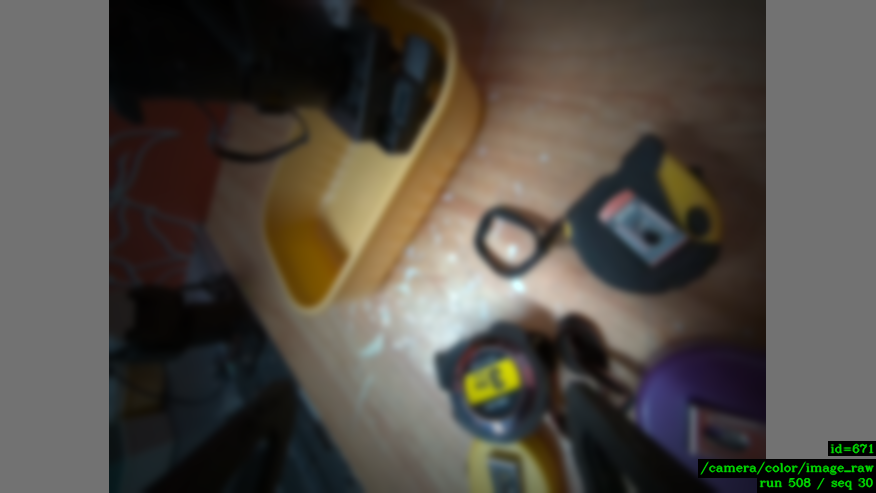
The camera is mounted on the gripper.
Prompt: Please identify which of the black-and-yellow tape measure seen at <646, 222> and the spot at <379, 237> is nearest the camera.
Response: The black-and-yellow tape measure seen at <646, 222>, by the look of it.

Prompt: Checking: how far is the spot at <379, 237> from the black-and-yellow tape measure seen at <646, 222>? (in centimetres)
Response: Best guess: 16.6 centimeters.

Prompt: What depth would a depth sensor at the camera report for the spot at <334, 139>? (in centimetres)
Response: The depth is 30.5 centimeters.

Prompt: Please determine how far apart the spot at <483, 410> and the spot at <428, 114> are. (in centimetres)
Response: 18.3 centimeters or so.

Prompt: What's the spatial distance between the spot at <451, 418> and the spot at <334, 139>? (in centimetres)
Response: About 28.3 centimeters apart.

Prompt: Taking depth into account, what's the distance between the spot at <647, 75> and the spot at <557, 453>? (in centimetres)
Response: Looks like 22.5 centimeters.

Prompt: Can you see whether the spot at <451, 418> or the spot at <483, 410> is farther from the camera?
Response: The spot at <451, 418>, it's more distant.

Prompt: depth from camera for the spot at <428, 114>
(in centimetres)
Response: The depth is 19.6 centimeters.

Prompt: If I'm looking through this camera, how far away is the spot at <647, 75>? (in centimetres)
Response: It's 16.7 centimeters away.

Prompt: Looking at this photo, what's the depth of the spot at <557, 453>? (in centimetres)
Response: 17.9 centimeters.

